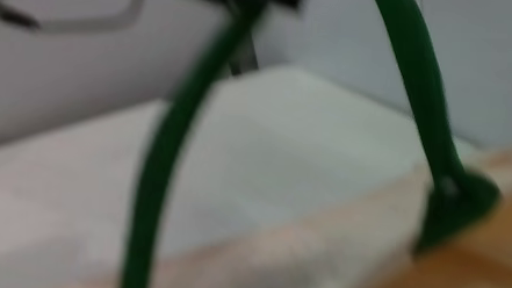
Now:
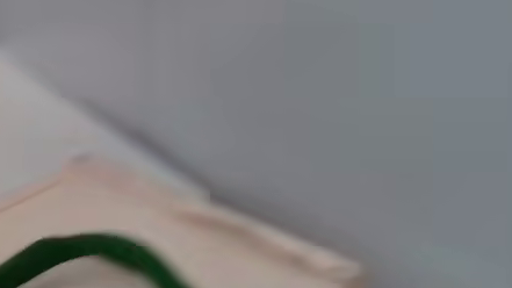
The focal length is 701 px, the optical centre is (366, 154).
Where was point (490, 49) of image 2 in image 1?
out of view
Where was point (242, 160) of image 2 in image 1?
[503, 140]
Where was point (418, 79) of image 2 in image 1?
out of view
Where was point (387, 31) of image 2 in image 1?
out of view
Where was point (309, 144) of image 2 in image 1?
out of view
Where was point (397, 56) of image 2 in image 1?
out of view
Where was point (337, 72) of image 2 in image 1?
out of view
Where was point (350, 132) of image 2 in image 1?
out of view
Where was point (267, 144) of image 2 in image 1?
out of view
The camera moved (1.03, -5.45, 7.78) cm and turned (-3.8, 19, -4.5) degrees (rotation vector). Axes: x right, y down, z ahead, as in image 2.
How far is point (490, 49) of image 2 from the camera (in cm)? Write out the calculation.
Same point in image 1: out of view, so can't triangulate
Depth by eye ≈ 35.8 cm
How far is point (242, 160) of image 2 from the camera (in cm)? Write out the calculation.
Same point in image 1: (503, 140)
Lens distortion: small
Without the rotation = (503, 140) rotated by (3.8, -19, 4.5) degrees = (271, 95)
Shift in y = 95 - 160 = -65 px
Pixels from centre = 95 - 154 = -59 px
Depth = (focal length × move down - pixels from centre × move ahead) / shift = (701 × (-5.45) - (-59) × 7.78) / (-65) = (-3820.45 - (-459.02)) / (-65) = -3361.43 / (-65) = 51.7 cm
